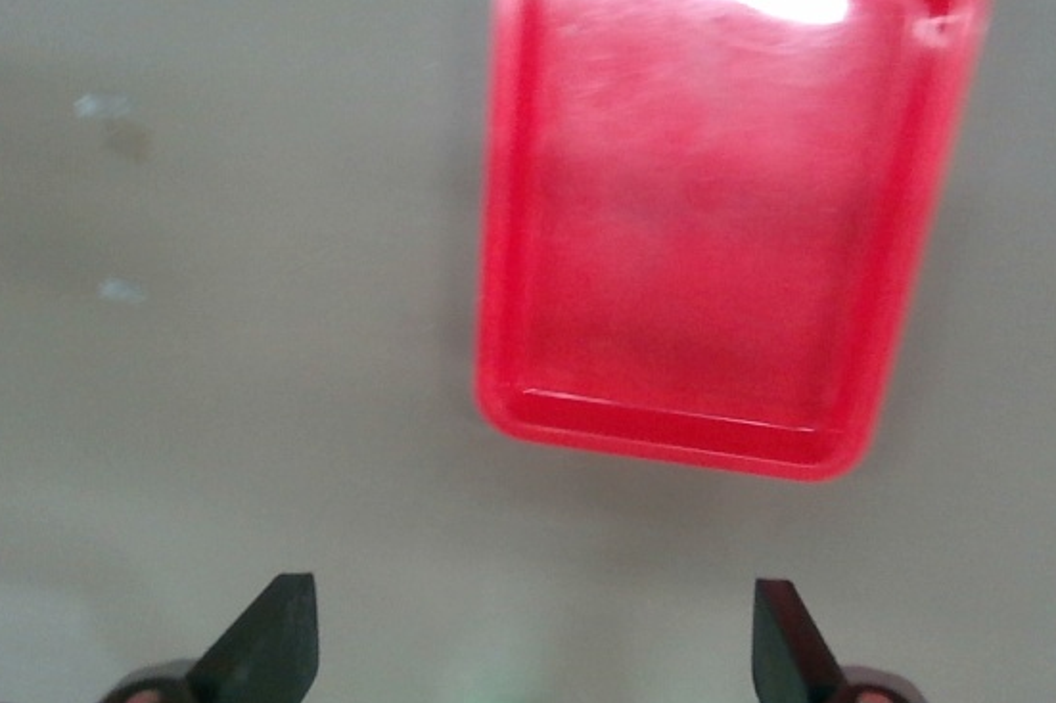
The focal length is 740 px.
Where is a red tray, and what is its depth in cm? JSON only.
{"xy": [729, 92], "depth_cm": 44.7}
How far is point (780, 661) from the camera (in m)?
0.126
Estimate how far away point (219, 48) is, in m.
0.472
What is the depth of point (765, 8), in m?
0.428
